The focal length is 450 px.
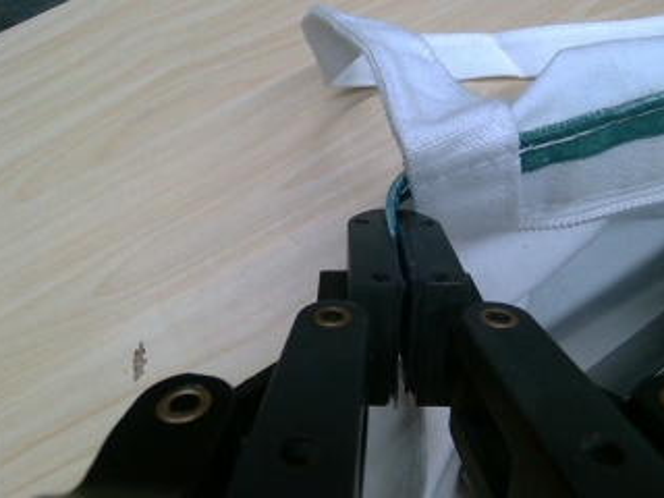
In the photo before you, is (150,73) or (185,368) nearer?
(185,368)

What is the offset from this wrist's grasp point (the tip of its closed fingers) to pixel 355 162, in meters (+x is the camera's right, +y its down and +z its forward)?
(-0.005, -0.043, 0.105)

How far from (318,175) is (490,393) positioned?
16.6 centimetres

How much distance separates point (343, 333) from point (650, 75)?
0.157m

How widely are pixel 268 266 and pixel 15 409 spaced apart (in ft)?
0.408

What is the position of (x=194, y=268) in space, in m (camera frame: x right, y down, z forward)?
(-0.063, 0.009, 0.211)

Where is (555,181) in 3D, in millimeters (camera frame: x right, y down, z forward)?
(62, -19, 122)

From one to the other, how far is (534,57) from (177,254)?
0.198 meters

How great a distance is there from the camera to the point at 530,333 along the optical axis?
2.79 inches

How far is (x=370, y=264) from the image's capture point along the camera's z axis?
0.304 feet

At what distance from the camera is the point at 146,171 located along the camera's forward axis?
231 mm

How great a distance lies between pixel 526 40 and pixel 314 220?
0.460 ft

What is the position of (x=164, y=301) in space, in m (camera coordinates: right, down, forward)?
(-0.075, 0.024, 0.208)

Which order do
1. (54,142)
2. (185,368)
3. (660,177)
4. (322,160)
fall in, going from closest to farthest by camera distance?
(660,177), (185,368), (322,160), (54,142)

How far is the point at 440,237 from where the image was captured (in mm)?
102

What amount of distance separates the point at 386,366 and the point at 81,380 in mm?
170

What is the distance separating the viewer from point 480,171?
11.2cm

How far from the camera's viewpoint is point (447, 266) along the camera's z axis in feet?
0.293

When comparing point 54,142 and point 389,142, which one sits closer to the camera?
point 389,142

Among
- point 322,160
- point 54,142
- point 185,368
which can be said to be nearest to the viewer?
point 185,368

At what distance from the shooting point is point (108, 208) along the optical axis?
22.8 centimetres

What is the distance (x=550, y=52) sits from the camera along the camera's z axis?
0.707 feet

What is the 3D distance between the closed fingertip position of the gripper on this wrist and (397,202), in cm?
2.0

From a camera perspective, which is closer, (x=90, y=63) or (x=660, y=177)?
(x=660, y=177)

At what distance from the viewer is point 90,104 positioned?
0.821ft

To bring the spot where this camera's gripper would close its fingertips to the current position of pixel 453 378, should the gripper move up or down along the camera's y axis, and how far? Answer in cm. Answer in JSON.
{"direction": "down", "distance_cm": 2.2}

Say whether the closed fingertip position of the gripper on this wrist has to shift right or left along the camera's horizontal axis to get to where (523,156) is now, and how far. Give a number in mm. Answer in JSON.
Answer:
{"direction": "right", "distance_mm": 33}
